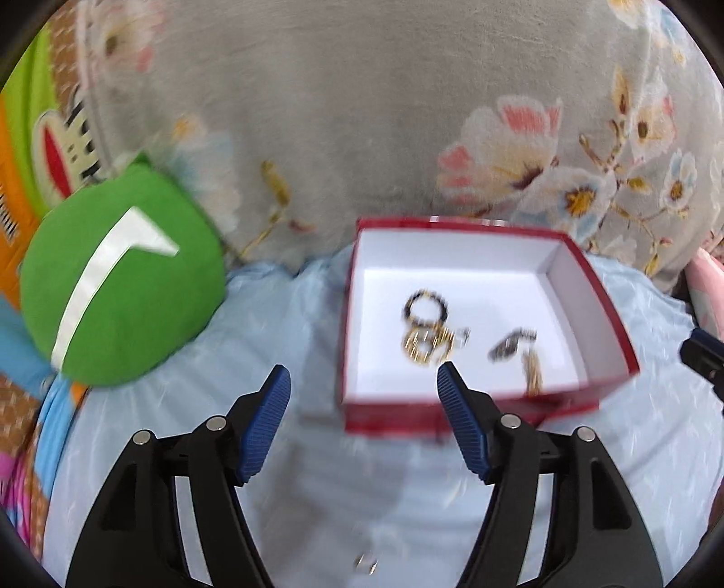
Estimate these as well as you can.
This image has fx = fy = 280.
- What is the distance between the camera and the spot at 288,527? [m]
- The depth is 0.176 m.
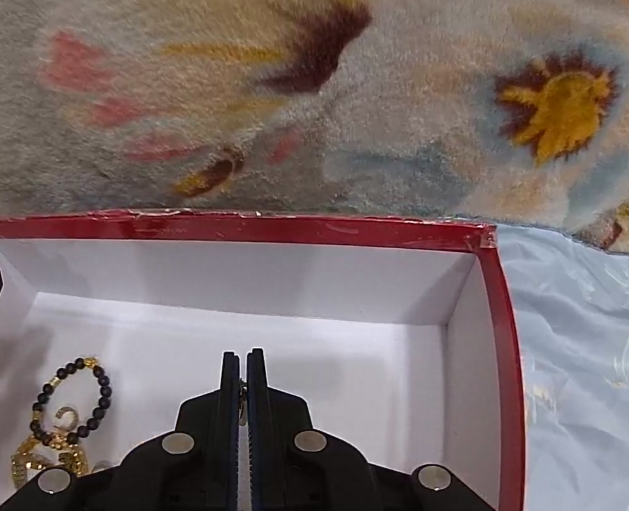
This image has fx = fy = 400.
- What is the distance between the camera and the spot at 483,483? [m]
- The depth is 0.128 m.
